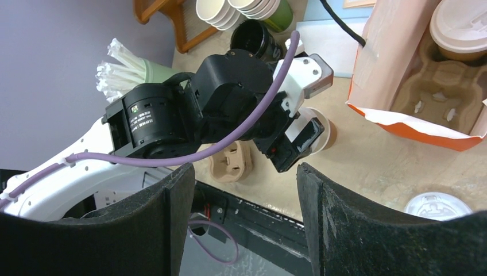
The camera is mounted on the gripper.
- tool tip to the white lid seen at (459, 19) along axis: 0.231 m
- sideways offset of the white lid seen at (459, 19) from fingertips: right 0.266 m
